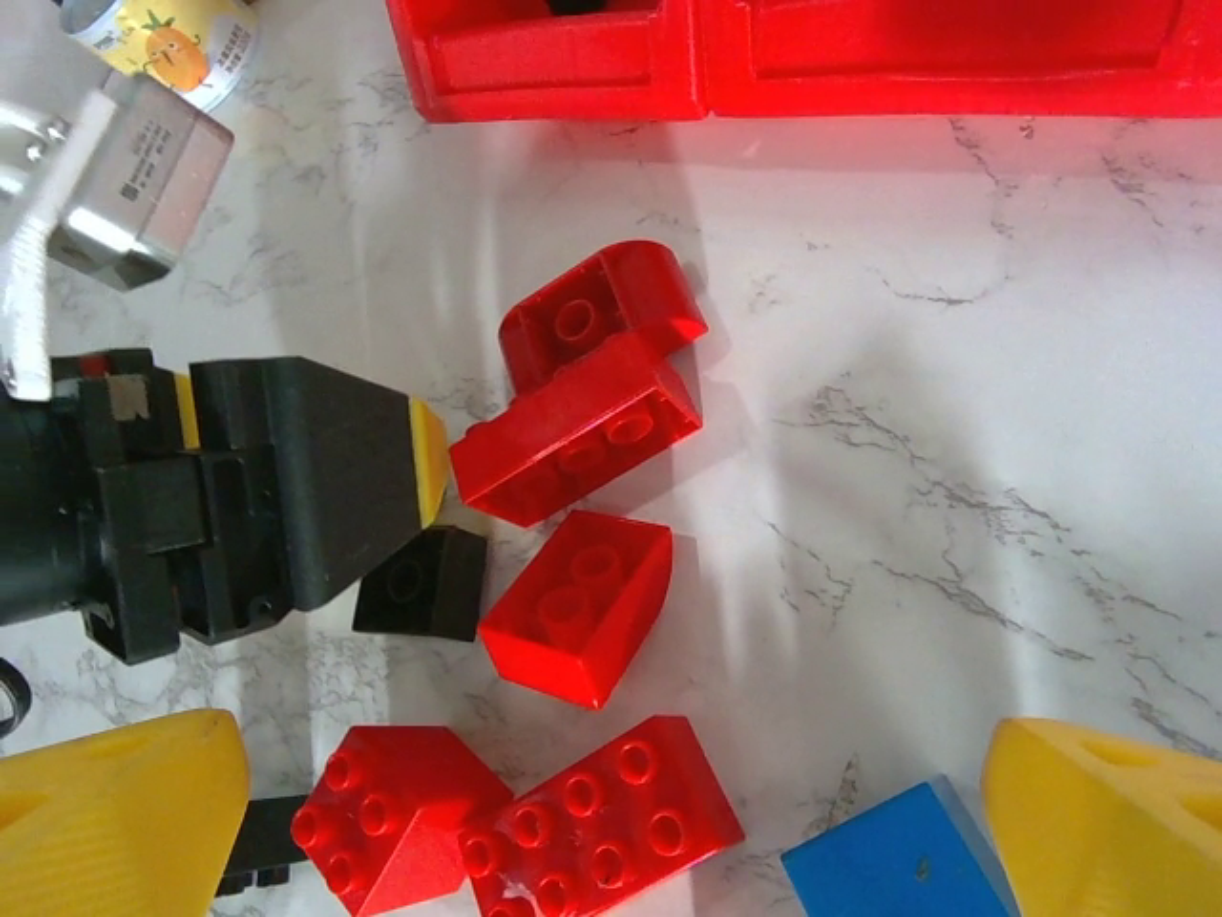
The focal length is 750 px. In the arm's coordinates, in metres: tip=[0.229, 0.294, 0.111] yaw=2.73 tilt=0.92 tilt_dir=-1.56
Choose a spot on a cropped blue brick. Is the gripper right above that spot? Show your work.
Cropped blue brick: at (913, 858)
Going straight down, the gripper lands at: (817, 760)
Gap right in the picture ≈ 0.023 m
Gap up in the picture ≈ -0.017 m
Picture right, in the arm's axes = (cos(yaw), sin(yaw)) = (cos(2.73), sin(2.73)) = (-0.916, 0.400)
Picture up, in the arm's axes = (-sin(yaw), cos(yaw)) = (-0.400, -0.916)
Move = gap right × picture right + gap up × picture up = 0.023 × (-0.916, 0.400) + (-0.017) × (-0.400, -0.916) = (-0.014, 0.025) m
New position = tip + move = (0.229, 0.294) + (-0.014, 0.025) = (0.215, 0.319) m
Length of the move = √((-0.014)² + 0.025²) = 0.029 m
Lined up (within 0.02 m)? 0.029 ≥ 0.02, so no
